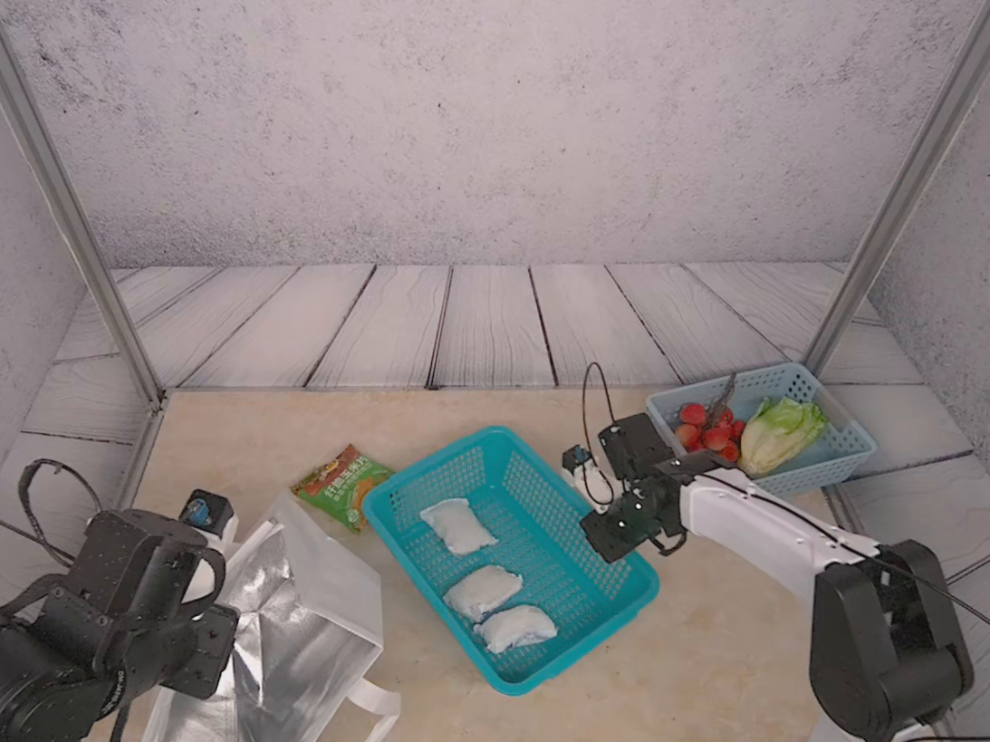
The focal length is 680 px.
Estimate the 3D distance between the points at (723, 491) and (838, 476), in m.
0.56
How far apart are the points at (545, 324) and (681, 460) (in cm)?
51.8
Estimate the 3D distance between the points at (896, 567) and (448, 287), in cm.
76.2
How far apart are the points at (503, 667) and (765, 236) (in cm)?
74.9
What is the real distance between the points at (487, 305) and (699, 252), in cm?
33.9
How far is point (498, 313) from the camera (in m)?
1.15
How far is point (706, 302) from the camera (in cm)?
113.8
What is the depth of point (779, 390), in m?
1.19
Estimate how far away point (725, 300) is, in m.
1.14
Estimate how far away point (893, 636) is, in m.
0.52
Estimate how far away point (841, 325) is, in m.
1.13
